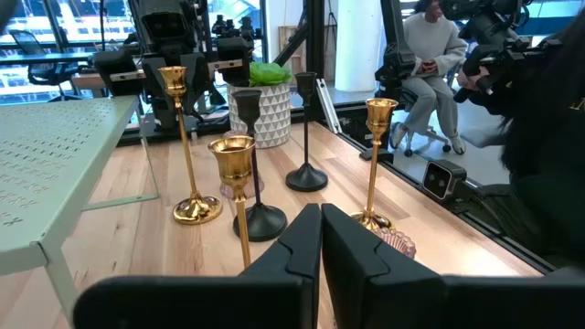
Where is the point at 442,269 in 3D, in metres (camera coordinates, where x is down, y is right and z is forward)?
(0.106, 0.156, 0.309)

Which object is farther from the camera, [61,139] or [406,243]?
[61,139]

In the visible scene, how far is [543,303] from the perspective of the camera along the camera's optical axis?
3.6cm

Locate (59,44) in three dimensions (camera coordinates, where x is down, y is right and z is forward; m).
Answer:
(-1.538, -2.915, 3.638)

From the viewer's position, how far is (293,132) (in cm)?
71.5

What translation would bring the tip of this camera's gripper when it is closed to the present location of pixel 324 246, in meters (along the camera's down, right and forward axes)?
(0.005, -0.001, -0.018)

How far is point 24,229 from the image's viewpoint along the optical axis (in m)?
0.13

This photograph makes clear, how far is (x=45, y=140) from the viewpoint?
0.25m

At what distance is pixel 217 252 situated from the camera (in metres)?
0.34

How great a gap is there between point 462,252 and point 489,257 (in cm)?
2.7

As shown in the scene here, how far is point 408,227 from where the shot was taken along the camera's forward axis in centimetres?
37.4

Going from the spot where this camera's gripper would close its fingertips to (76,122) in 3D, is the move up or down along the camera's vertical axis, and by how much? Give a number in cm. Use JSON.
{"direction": "up", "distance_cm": 6.4}

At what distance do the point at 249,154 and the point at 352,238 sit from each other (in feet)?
0.45

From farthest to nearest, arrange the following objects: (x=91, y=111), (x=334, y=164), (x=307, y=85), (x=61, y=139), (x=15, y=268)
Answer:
(x=334, y=164) → (x=307, y=85) → (x=91, y=111) → (x=61, y=139) → (x=15, y=268)

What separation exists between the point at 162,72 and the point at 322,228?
1.008ft

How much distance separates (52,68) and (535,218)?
187.28 inches

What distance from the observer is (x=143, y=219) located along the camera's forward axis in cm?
40.5

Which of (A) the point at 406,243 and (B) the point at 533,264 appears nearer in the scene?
(A) the point at 406,243

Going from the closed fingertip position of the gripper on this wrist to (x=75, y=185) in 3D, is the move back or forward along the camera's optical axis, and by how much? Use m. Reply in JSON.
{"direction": "forward", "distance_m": 0.061}

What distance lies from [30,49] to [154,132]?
4.28 meters

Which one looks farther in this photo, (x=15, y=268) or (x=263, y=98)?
(x=263, y=98)

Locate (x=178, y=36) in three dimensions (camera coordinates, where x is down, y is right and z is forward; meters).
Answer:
(-0.167, -0.146, 0.372)

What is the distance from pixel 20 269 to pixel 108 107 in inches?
10.57

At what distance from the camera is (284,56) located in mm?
694

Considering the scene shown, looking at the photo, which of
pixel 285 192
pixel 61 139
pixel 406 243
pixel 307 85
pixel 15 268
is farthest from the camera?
pixel 285 192

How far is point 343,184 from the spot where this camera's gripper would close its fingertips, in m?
0.38

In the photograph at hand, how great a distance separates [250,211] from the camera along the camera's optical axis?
1.234 feet
